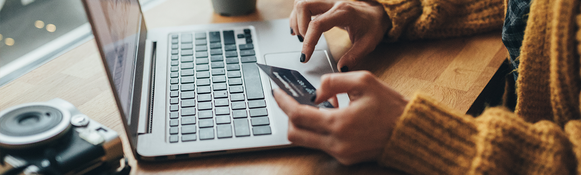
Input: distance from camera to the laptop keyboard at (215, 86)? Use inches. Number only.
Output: 18.5
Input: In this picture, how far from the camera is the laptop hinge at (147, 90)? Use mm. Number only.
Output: 457
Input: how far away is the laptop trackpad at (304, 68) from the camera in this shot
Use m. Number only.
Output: 0.514
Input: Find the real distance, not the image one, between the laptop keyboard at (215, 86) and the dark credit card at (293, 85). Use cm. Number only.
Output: 8.1
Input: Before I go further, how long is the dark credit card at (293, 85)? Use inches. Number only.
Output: 3.6
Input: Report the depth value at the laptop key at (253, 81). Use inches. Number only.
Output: 18.9
